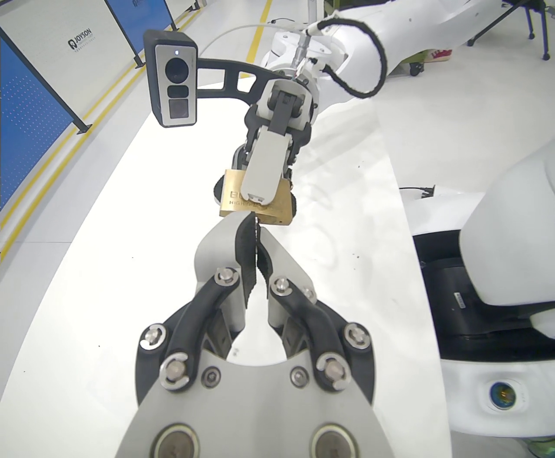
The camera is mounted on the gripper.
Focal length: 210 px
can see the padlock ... yes
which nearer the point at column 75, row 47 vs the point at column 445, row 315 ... the point at column 445, row 315
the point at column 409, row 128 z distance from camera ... 130 centimetres
